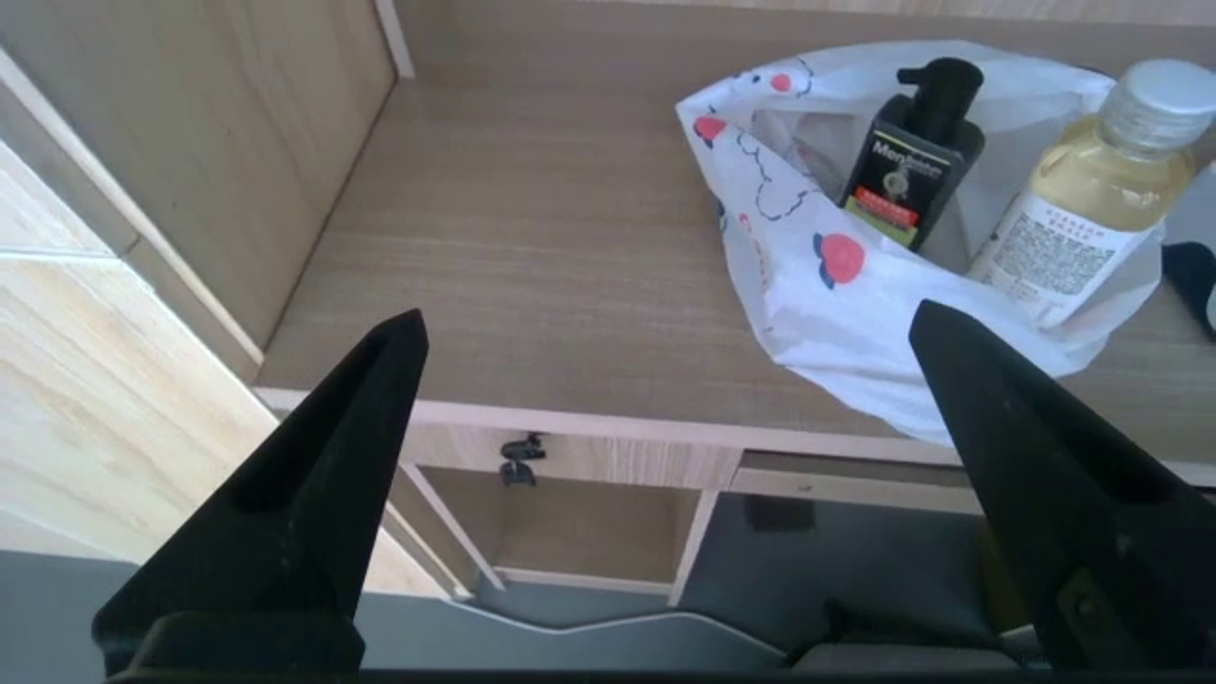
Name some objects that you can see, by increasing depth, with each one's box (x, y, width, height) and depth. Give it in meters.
1. clear bottle with white cap: [969, 59, 247, 270]; 0.288 m
2. white plastic bag: [676, 42, 487, 403]; 0.328 m
3. black pump bottle: [840, 57, 144, 194]; 0.371 m
4. black drawer lock: [500, 433, 45, 53]; 0.438 m

